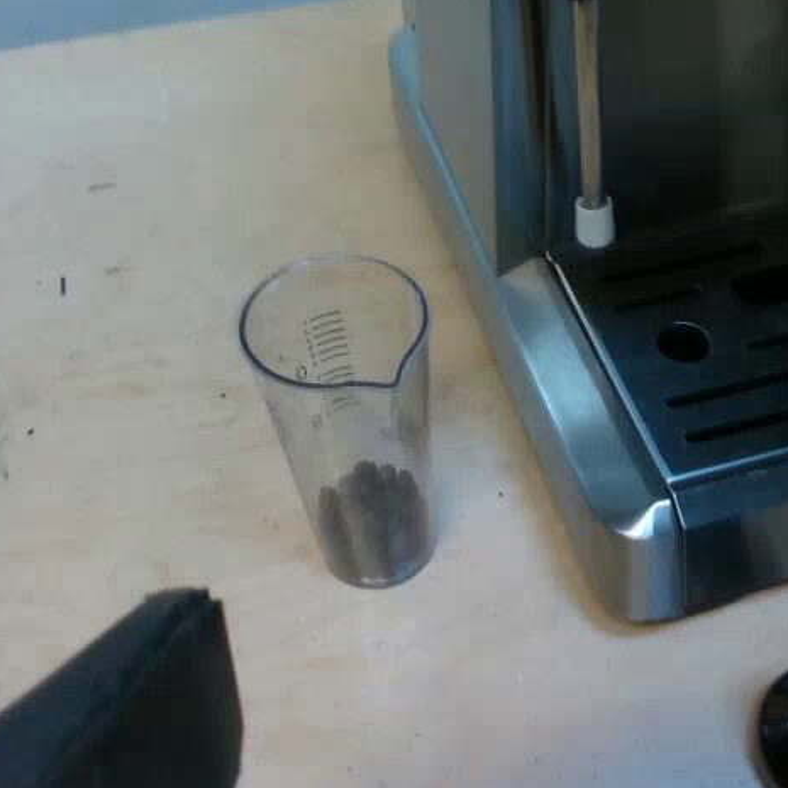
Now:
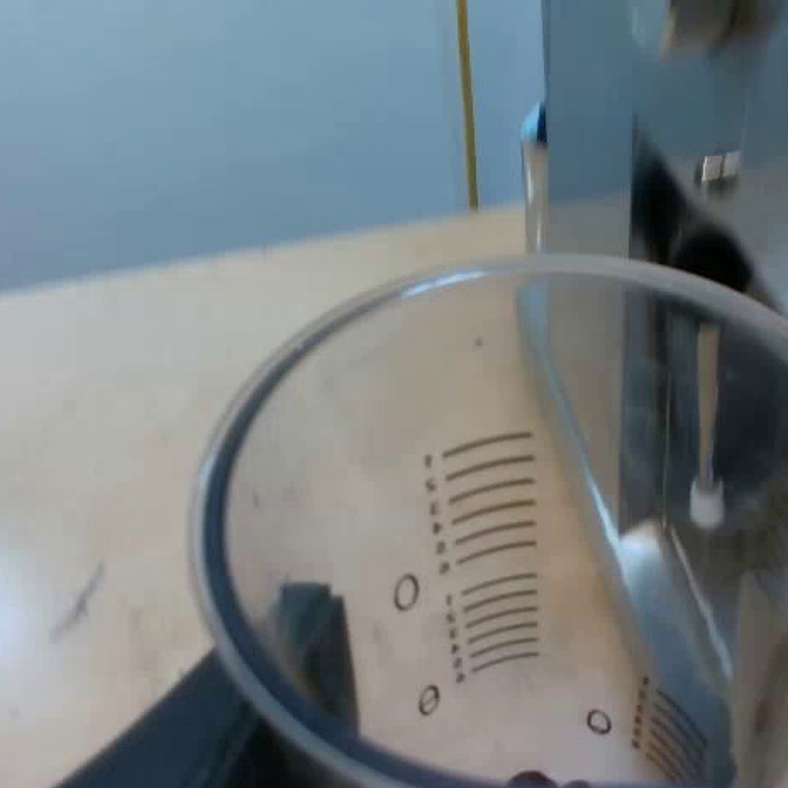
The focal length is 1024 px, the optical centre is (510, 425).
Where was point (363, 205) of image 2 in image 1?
hidden
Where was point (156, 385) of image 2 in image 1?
[2, 162]
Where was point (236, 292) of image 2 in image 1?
[89, 73]
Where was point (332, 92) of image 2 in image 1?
out of view
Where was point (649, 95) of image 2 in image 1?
out of view
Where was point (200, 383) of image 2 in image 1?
[50, 160]
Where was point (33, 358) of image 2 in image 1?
out of view
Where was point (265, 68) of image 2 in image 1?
out of view
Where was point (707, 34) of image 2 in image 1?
out of view
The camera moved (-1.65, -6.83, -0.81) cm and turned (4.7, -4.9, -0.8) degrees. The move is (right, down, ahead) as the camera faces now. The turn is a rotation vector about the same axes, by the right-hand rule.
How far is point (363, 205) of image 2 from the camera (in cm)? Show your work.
In image 1: hidden, so can't triangulate
Depth by eye ≈ 113.1 cm
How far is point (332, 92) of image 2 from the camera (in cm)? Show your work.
In image 1: out of view, so can't triangulate
Depth by eye ≈ 103.5 cm
